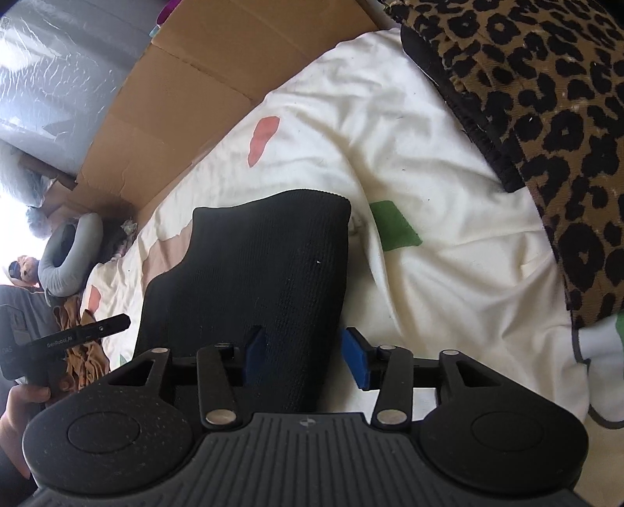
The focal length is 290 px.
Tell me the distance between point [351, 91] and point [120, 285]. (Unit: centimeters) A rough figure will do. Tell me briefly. A string stretched from point [351, 91] to point [120, 285] would measure 58 cm.
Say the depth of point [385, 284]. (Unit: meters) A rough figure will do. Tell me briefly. Point [385, 284] has a depth from the camera of 0.16 m.
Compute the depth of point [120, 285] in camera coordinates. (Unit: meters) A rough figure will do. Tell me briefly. The camera is separated from point [120, 285] by 0.54 m.
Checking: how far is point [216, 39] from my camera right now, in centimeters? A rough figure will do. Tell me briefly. The depth of point [216, 39] is 28 cm.
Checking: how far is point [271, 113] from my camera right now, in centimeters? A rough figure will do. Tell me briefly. Along the camera's viewing axis, point [271, 113] is 34 cm out.
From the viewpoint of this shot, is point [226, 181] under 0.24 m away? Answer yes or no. no
